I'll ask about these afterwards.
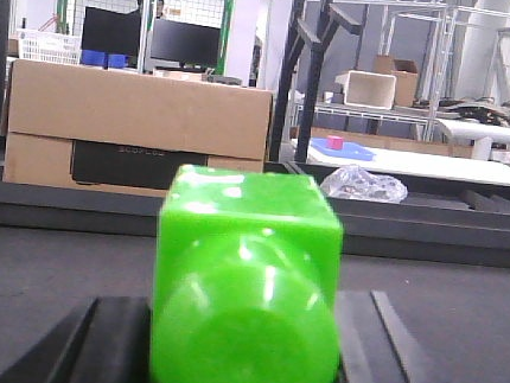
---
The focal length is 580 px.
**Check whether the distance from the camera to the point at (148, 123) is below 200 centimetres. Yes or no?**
yes

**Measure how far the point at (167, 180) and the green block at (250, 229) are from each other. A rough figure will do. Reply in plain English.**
The distance from the point at (167, 180) to the green block at (250, 229) is 97 centimetres.

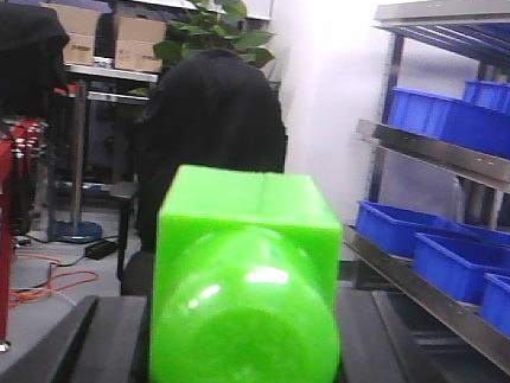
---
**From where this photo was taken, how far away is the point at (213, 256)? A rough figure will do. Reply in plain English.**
The point at (213, 256) sits 9 centimetres from the camera.

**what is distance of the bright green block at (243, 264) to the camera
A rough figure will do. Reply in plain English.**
The bright green block at (243, 264) appears at a camera distance of 9 centimetres.

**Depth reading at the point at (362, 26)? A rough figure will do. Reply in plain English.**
From the look of it, the point at (362, 26) is 277 centimetres from the camera.

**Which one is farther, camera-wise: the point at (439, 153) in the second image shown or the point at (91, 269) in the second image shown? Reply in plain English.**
Between the point at (439, 153) in the second image shown and the point at (91, 269) in the second image shown, the one lying at greater depth is the point at (91, 269) in the second image shown.

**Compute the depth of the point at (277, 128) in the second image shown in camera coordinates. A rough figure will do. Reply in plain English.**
Seen from the camera, the point at (277, 128) in the second image shown lies at a depth of 219 centimetres.

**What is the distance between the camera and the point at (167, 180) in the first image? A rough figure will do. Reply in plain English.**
The distance between the lens and the point at (167, 180) in the first image is 106 centimetres.

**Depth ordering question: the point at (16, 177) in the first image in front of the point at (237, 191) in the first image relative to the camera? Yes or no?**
no

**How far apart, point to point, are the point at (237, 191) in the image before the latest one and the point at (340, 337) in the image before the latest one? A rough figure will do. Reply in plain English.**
The direct distance between the point at (237, 191) in the image before the latest one and the point at (340, 337) in the image before the latest one works out to 3 centimetres.

